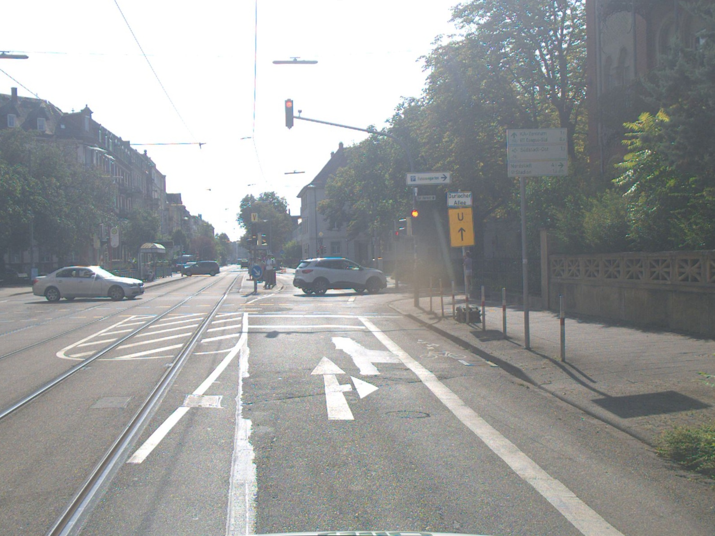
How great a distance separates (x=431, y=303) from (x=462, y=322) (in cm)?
418

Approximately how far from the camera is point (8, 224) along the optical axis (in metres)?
52.5

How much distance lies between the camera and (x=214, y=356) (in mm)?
11717

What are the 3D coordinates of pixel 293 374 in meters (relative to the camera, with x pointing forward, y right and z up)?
(10.04, -0.89, -1.41)

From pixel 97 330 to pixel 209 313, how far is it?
501 centimetres

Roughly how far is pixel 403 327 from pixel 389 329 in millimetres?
648

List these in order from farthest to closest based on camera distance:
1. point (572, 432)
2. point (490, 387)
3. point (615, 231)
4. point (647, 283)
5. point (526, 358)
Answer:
point (615, 231)
point (647, 283)
point (526, 358)
point (490, 387)
point (572, 432)

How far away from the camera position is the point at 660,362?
10111 millimetres

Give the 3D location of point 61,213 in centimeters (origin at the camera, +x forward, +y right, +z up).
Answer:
(6197, -2573, 454)

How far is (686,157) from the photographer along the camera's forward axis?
1043 centimetres

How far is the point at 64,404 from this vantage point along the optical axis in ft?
25.7

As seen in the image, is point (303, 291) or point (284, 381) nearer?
point (284, 381)

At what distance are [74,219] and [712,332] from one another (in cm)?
6183

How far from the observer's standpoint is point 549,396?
28.6ft

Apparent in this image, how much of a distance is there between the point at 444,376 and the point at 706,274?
560 cm

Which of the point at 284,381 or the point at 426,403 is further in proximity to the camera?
the point at 284,381

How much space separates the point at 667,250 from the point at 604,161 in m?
10.8

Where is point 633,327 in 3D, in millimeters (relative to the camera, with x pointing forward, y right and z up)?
(13984, 5282, -1092)

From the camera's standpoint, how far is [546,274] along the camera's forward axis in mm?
19166

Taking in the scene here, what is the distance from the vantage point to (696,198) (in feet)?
44.4

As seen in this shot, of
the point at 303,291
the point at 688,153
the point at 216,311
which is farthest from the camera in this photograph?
the point at 303,291

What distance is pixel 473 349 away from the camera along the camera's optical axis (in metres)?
13.2

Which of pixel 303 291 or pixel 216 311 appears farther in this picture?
pixel 303 291
